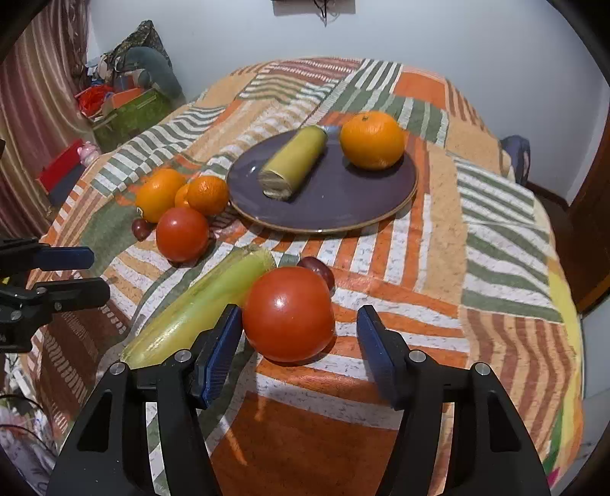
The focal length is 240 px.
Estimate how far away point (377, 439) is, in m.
0.08
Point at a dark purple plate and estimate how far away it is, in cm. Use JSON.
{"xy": [339, 197], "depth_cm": 20.8}
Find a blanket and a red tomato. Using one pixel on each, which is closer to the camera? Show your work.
Blanket: pixel (462, 272), depth ≈ 14.7 cm
Red tomato: pixel (289, 319), depth ≈ 10.2 cm
Compare the depths: 10.2 < 14.7
Closer to the camera: red tomato
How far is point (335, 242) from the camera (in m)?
0.17
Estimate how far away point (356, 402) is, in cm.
9.8
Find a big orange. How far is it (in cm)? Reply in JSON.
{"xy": [371, 140], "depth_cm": 19.2}
